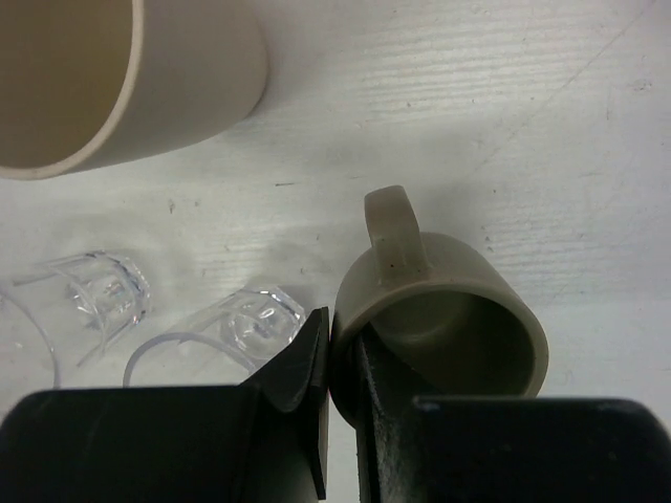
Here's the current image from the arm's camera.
camera range to the surface at 543,93: 16.3 cm
more distant of the surface at 277,421 / the surface at 351,198: The surface at 351,198
depth of the surface at 574,160: 16.9 cm
the surface at 420,345 distance from viewpoint: 16.8 cm
the surface at 78,306 distance from lens: 24.2 cm
lens-to-surface at 369,189 distance: 18.8 cm
